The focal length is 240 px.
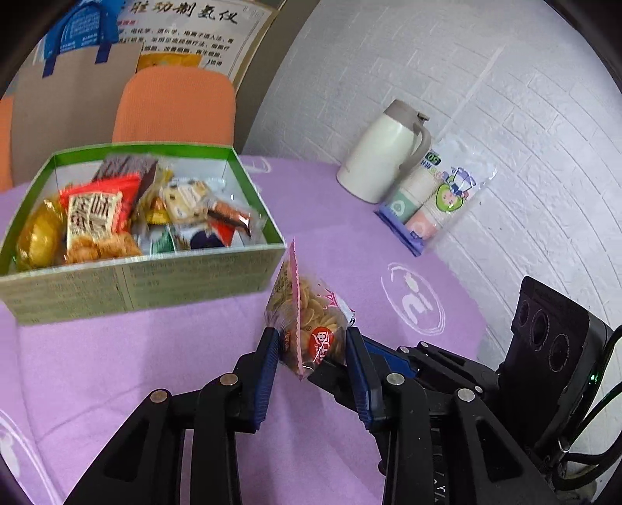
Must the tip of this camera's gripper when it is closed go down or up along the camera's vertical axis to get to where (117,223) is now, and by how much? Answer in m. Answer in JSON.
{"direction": "up", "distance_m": 0.072}

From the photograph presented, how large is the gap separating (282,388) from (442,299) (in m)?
0.363

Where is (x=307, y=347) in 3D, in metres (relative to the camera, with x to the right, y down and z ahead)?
(-0.002, 0.037, 0.113)

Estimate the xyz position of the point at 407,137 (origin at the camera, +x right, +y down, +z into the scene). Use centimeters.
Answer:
(19.9, -28.1, 41.4)

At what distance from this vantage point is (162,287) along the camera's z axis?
159mm

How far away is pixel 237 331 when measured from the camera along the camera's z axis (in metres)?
0.202

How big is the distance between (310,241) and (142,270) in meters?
0.237

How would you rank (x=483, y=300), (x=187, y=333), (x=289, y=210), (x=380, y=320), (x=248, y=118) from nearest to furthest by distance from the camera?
(x=187, y=333) < (x=380, y=320) < (x=289, y=210) < (x=483, y=300) < (x=248, y=118)

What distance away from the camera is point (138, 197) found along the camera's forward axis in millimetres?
157

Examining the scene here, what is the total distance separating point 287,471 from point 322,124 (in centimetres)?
81.9

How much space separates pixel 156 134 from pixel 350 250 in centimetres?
52.8

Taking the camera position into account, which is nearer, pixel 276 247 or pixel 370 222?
pixel 276 247

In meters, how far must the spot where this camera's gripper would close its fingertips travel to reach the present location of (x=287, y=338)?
0.018

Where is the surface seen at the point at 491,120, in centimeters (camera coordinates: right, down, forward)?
(39.2, -33.1, 33.3)

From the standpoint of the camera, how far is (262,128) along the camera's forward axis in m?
0.868

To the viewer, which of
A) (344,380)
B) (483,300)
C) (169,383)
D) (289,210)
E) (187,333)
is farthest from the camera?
(483,300)

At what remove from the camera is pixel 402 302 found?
0.344 metres

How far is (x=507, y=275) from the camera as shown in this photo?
1.317ft

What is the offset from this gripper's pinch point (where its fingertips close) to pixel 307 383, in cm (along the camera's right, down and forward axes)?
(-0.4, 6.4, 6.6)

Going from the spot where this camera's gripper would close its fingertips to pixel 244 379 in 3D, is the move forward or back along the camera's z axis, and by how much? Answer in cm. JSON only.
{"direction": "back", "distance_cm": 5.0}

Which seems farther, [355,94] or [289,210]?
[355,94]

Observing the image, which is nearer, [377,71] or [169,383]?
[169,383]

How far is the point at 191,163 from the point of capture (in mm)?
267

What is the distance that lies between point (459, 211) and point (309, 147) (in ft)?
1.730

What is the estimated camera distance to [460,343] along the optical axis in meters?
0.349

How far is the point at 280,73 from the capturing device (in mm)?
721

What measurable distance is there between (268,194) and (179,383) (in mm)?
310
